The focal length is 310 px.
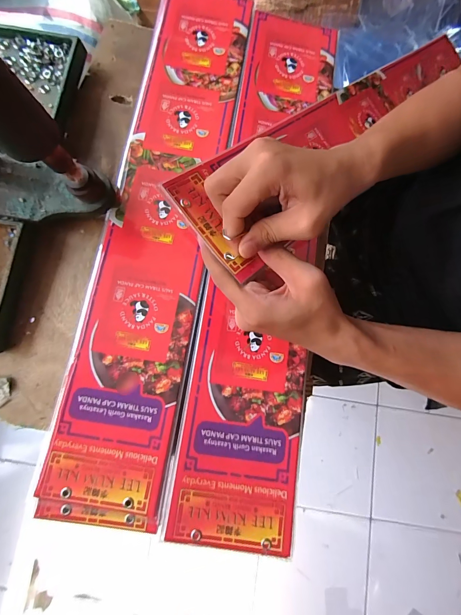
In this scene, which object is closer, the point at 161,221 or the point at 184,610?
the point at 161,221

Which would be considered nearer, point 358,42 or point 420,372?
point 420,372

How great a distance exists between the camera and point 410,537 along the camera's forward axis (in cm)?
106.5

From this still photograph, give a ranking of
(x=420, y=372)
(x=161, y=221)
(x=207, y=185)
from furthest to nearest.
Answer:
(x=161, y=221), (x=420, y=372), (x=207, y=185)

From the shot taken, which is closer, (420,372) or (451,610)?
(420,372)

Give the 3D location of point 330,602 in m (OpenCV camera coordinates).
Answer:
(0.293, 0.843, 1.046)

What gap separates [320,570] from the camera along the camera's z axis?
3.463 feet

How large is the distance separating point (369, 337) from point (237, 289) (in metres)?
0.127

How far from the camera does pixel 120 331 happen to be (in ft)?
1.020

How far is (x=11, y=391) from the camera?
32.3 cm

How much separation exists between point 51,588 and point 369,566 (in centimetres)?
95.4

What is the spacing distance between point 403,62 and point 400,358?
17.40 inches

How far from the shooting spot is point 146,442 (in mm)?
306

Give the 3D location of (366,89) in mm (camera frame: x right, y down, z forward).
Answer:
(176, -285, 358)

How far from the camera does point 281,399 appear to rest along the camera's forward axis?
31.2 centimetres

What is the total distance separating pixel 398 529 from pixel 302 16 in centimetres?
181.9

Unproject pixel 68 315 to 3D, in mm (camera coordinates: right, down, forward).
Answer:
(-170, 4, 329)

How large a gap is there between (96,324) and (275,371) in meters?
0.182

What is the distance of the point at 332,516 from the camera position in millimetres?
1066

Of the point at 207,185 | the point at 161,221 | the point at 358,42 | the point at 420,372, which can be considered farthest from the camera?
the point at 358,42

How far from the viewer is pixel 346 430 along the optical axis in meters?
1.084

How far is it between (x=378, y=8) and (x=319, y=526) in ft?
6.052

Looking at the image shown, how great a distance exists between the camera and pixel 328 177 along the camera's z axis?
0.217 metres
